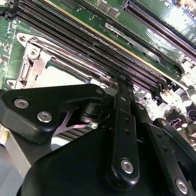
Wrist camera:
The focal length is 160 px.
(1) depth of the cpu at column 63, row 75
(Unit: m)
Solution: 0.150
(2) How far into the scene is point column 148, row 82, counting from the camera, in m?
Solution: 0.152
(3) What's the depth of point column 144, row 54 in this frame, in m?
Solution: 0.121
